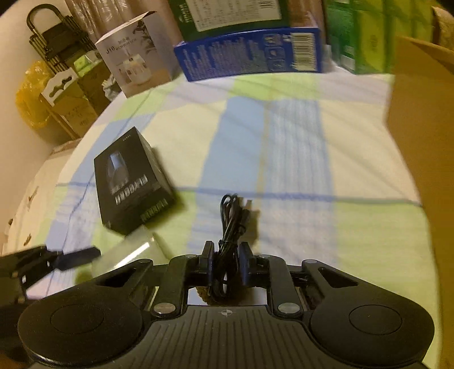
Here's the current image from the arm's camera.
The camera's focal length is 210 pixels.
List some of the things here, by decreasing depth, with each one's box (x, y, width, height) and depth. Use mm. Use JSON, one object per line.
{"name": "cardboard box", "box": [96, 12, 83, 85], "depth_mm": 363}
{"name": "blue box", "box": [174, 26, 148, 55], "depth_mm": 285}
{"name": "black box", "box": [94, 127, 80, 108], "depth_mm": 206}

